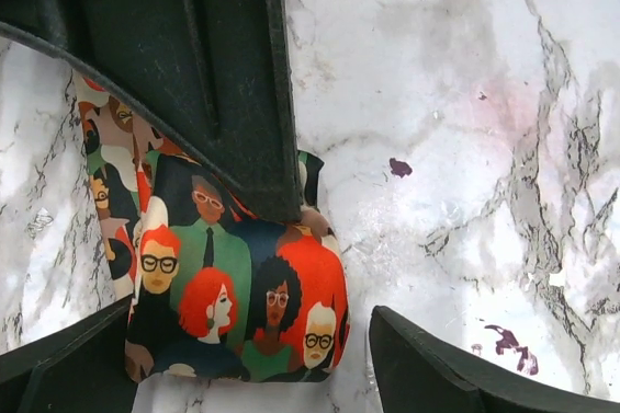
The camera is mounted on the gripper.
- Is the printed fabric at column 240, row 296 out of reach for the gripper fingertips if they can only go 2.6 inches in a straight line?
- nope
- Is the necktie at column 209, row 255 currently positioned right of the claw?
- nope
